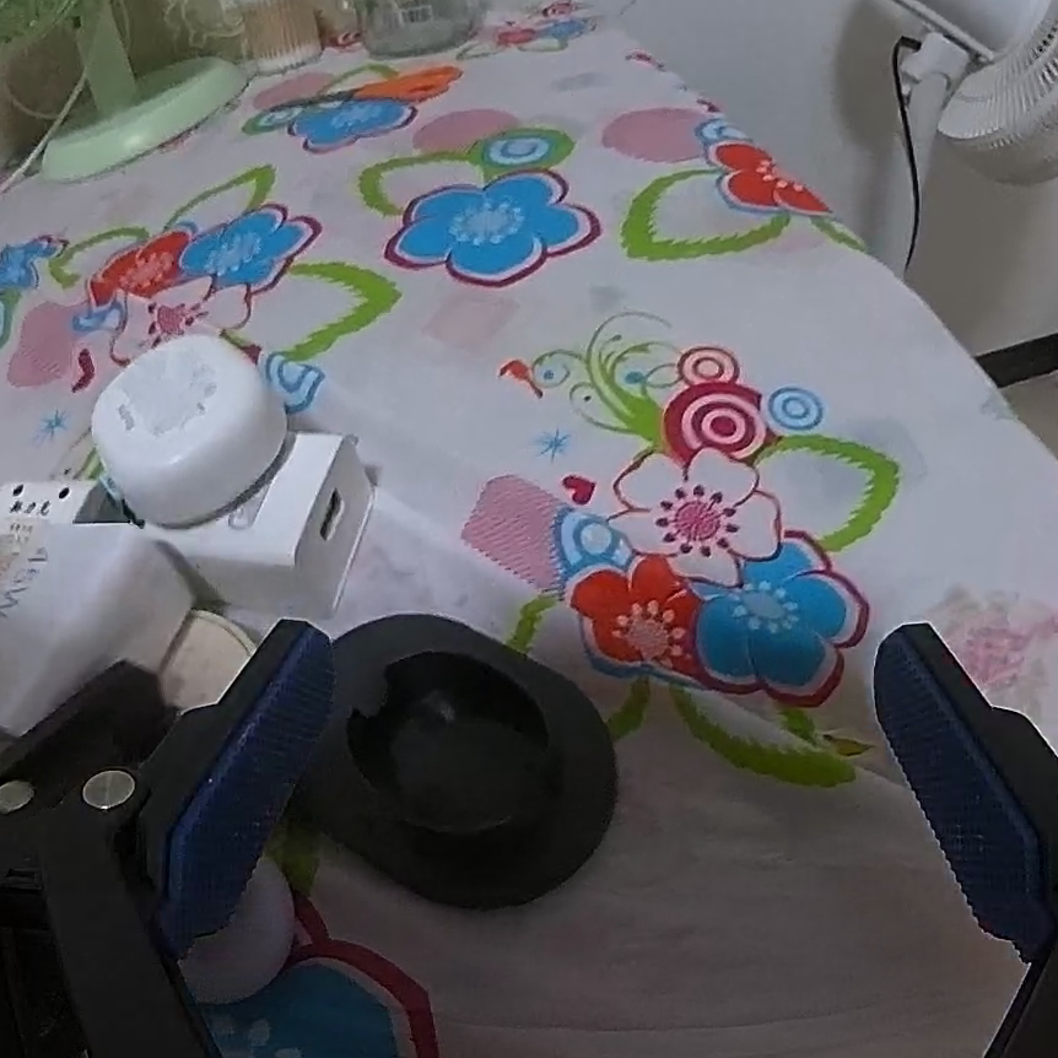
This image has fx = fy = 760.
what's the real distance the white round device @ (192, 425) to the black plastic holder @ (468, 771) Somewhere around 92 mm.
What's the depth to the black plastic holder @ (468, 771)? Around 135 mm.
